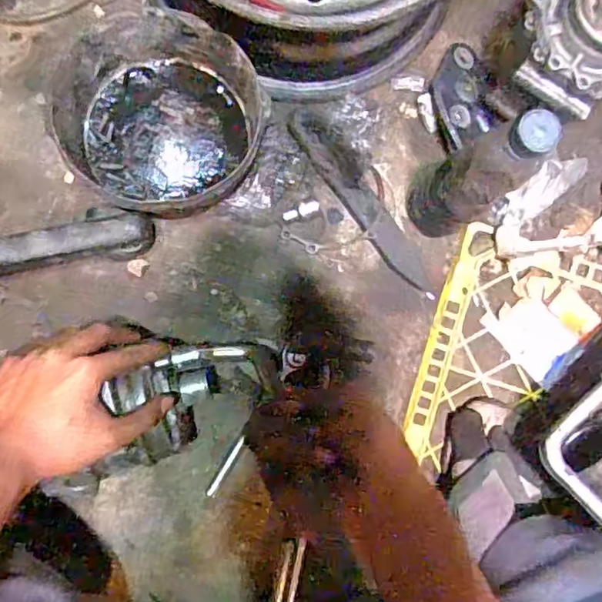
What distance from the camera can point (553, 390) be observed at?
2.023ft

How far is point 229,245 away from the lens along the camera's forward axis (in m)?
0.601

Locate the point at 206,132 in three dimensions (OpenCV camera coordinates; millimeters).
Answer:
(-99, -177, 602)

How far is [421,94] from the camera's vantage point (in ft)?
2.049

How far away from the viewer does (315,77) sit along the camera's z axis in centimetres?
59.7

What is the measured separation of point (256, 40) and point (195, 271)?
9.43 inches

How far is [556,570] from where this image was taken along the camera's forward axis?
17.99 inches

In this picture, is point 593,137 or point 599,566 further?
point 593,137

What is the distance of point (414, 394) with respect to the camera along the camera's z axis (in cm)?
61.2

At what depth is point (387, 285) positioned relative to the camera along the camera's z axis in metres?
0.616

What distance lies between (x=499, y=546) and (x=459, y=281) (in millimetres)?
264

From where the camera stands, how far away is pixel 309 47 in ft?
1.907

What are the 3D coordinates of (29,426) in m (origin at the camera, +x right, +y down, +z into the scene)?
(-0.190, 0.088, 0.400)

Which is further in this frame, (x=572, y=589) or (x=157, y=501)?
(x=157, y=501)

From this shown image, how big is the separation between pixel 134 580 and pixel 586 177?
63.9 cm

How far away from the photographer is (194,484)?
591 millimetres

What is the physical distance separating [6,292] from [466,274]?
479 millimetres

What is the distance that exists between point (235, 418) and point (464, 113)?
40.4 cm

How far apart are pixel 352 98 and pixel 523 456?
16.55 inches

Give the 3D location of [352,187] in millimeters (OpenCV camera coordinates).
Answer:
(52, -115, 579)

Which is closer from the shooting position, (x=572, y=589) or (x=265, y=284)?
(x=572, y=589)
